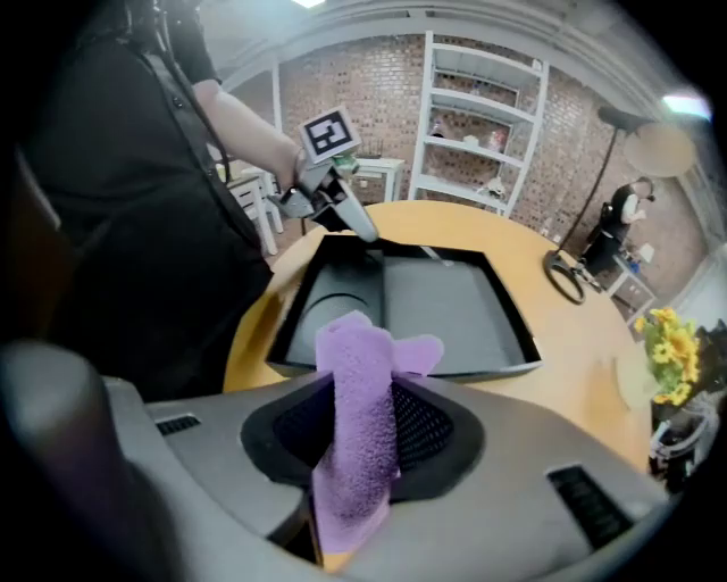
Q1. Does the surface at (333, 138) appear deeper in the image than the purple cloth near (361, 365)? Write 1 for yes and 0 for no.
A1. 1

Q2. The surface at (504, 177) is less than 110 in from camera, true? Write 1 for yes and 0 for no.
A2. 1

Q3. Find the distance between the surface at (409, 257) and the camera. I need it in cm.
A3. 30.5 cm

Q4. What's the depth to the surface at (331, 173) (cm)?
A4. 19.6 cm

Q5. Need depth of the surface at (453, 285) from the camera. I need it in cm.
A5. 25.5 cm

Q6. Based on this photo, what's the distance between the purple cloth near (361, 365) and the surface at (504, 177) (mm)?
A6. 2517 mm

